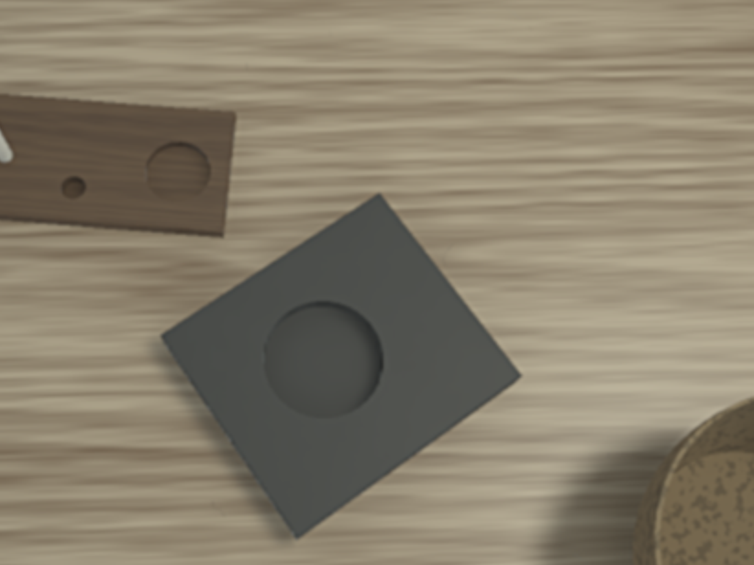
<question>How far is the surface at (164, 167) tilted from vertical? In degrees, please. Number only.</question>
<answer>90</answer>
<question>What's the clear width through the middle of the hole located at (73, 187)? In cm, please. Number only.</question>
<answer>1</answer>
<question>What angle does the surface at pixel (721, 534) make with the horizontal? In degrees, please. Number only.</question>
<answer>0</answer>
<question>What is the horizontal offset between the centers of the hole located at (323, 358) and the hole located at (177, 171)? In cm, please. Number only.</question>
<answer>11</answer>
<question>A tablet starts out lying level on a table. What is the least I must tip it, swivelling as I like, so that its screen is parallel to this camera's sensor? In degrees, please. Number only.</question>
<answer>19</answer>
